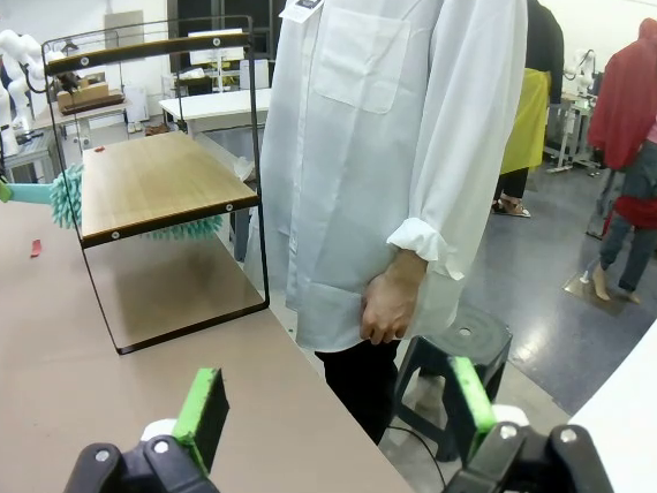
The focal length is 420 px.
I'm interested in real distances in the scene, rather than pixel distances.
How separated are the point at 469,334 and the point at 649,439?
0.84 meters

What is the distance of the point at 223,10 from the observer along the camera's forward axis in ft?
19.58

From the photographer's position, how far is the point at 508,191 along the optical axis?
9.401ft

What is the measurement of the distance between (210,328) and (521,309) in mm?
1759

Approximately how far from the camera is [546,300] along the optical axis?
192.5 centimetres

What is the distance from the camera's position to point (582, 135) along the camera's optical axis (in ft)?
12.34

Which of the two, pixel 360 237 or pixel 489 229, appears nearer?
pixel 360 237

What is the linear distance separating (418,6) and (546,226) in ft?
8.63

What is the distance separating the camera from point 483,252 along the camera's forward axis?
2.35 metres

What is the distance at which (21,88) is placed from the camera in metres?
2.22

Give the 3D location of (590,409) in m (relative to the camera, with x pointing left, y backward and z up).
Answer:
(-0.301, -0.382, -0.184)

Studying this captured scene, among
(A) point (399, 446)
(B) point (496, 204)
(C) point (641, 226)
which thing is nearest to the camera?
(A) point (399, 446)

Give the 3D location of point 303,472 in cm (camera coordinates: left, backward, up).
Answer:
(2.1, -33.6, -20.4)

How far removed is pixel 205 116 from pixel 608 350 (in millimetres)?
2138

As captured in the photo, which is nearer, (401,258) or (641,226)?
(401,258)

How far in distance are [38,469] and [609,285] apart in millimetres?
2578

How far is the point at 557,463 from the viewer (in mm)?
79

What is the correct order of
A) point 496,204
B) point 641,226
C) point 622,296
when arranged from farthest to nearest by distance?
point 496,204
point 622,296
point 641,226

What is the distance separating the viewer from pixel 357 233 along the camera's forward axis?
2.102 ft

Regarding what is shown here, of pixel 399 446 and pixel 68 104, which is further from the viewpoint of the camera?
pixel 68 104

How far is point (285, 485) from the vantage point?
32.3 cm

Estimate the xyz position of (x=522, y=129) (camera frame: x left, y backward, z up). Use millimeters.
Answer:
(-1297, -2492, 783)

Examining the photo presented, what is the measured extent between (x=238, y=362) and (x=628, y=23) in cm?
566.5
